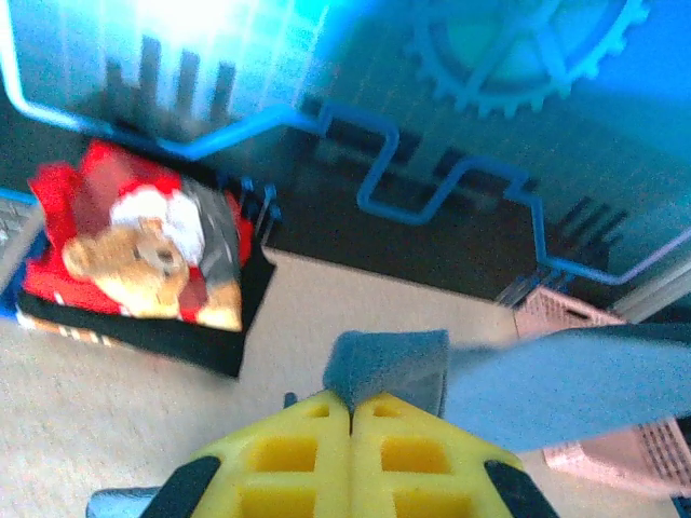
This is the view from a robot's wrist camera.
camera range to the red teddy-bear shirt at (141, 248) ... 0.489 m
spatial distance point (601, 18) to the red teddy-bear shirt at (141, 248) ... 0.597 m
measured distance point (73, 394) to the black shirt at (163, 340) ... 0.114 m
